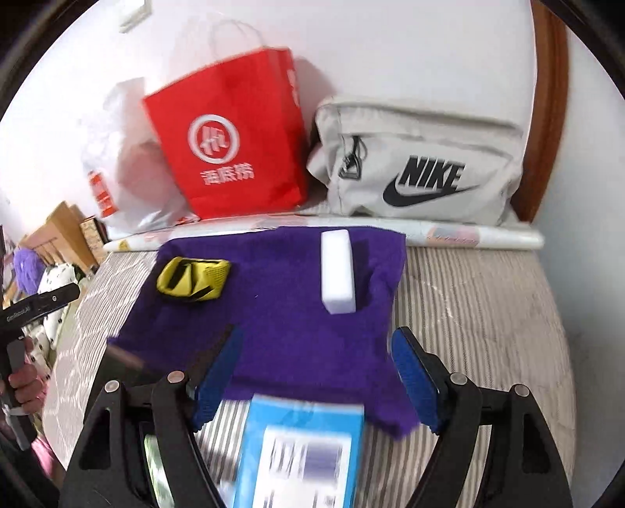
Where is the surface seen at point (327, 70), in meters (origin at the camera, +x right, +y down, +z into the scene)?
(0.017, -0.330, 0.307)

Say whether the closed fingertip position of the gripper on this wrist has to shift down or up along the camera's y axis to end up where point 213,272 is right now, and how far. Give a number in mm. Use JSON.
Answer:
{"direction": "up", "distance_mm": 28}

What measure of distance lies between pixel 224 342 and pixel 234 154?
1.048 feet

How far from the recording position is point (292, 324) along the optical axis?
0.27m

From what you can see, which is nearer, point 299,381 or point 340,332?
point 299,381

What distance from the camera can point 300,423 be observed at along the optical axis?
0.489ft

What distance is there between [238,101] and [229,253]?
0.22m

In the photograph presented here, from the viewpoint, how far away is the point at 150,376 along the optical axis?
0.20 m

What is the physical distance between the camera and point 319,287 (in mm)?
293

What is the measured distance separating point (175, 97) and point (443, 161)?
1.298 feet

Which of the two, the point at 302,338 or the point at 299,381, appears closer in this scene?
the point at 299,381

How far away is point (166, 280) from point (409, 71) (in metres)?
0.51

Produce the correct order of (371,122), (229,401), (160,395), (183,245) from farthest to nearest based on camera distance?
(183,245)
(371,122)
(229,401)
(160,395)

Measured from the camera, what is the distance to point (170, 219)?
40.5 cm

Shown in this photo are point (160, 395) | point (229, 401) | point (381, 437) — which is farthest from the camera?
point (229, 401)

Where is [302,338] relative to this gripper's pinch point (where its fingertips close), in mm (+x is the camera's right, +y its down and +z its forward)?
(-18, 42, 126)

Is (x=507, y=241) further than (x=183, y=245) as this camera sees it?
No

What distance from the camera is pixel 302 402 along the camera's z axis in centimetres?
16.3

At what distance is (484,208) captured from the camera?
0.28 m

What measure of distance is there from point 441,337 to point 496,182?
23.1cm

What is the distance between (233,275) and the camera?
12.75 inches

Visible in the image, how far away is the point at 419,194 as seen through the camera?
294mm

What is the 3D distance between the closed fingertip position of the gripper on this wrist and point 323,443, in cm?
8.9

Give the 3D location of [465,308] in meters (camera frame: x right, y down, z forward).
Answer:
(0.182, 0.052, 0.254)

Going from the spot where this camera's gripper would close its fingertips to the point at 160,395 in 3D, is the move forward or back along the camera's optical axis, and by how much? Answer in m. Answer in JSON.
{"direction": "back", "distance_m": 0.071}

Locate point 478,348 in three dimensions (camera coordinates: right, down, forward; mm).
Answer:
(184, 94, 218)

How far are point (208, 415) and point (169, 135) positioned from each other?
0.41m
